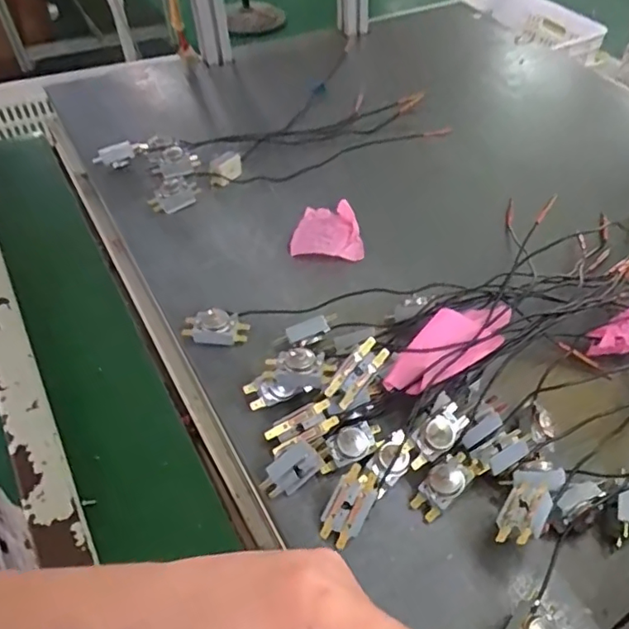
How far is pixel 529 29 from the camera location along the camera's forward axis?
1.61 m

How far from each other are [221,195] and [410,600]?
0.51m

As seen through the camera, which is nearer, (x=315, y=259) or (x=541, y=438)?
(x=541, y=438)

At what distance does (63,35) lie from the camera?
6.930ft

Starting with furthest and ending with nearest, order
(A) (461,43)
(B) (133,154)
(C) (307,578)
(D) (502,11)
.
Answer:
(D) (502,11) → (A) (461,43) → (B) (133,154) → (C) (307,578)

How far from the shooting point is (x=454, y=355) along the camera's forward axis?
467 mm

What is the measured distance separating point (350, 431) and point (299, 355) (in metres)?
0.07

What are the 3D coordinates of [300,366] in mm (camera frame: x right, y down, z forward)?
(-11, 43, 462)

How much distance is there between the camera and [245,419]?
49.1 cm

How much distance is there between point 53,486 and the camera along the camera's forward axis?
48.3 cm

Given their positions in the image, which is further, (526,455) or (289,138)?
(289,138)

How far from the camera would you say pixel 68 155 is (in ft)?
2.77

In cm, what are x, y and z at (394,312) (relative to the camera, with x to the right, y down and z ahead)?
(7.7, -0.1, 54.2)

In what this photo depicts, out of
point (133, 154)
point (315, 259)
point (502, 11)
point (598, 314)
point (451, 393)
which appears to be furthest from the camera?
point (502, 11)

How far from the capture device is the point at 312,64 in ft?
3.04

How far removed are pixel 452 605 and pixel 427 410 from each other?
15.1cm

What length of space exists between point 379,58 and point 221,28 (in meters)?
0.40

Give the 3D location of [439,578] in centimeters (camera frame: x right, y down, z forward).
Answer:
(8.8, 18.7, 38.2)

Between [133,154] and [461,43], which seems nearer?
[133,154]

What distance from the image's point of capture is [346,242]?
0.64 m

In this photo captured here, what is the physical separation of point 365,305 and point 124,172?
367 mm

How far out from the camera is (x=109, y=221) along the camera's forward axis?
0.67 m

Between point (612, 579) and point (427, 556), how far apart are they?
0.439 feet
